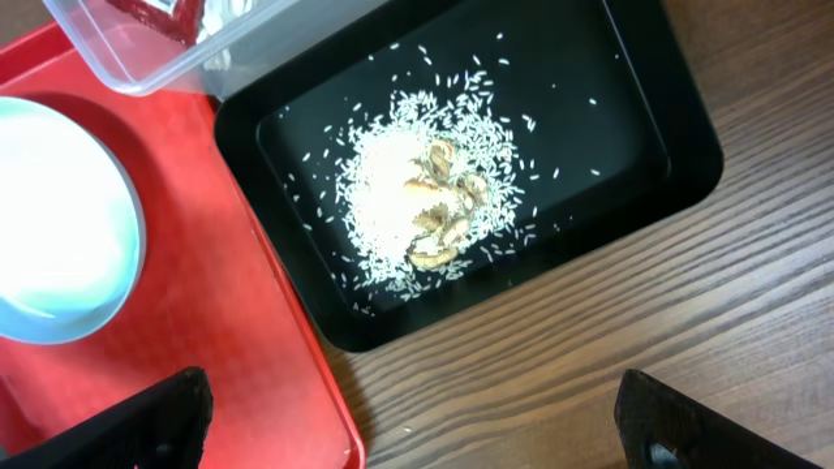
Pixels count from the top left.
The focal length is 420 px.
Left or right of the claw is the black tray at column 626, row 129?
Right, I think.

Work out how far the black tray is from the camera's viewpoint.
Depth: 0.276 m.

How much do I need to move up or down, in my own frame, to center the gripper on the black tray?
You need 0.019 m up.

